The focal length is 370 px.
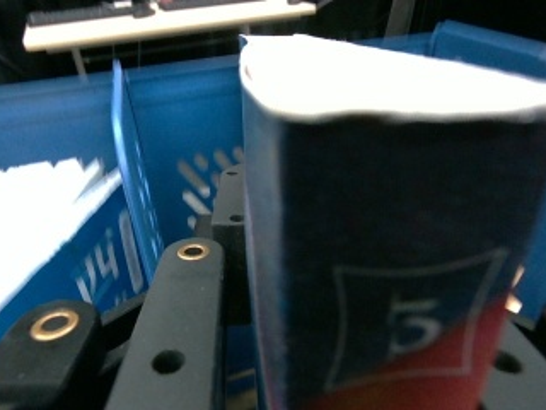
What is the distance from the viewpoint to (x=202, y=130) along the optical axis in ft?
0.629

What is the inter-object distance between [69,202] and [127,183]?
0.131 feet

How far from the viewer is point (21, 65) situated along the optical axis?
1.267 meters

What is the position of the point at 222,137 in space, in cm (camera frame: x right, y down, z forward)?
(-2.7, -3.6, 19.7)

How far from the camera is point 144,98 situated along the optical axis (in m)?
0.175

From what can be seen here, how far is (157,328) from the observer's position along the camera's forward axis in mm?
59

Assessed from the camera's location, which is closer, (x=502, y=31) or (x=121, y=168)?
(x=121, y=168)

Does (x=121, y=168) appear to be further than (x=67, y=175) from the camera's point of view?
No

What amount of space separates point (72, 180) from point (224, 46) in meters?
1.847

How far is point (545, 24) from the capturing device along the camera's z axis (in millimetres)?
943

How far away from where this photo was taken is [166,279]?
2.82 inches

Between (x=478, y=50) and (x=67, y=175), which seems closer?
(x=67, y=175)

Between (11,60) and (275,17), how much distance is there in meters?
0.936

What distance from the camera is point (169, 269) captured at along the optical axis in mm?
75

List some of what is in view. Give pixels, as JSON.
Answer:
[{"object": "blue divider", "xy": [135, 197]}, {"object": "thick book", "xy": [403, 248]}]

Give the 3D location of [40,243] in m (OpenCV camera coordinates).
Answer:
(-0.070, 0.012, 0.108)

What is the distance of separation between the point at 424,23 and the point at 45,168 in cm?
123.3

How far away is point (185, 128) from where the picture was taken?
7.42 inches
